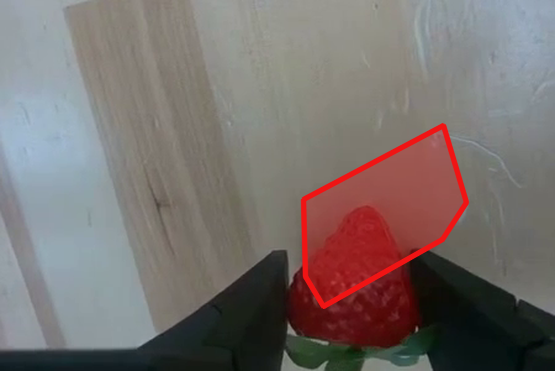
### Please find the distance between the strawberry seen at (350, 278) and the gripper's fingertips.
0.9 in from the fingertips.

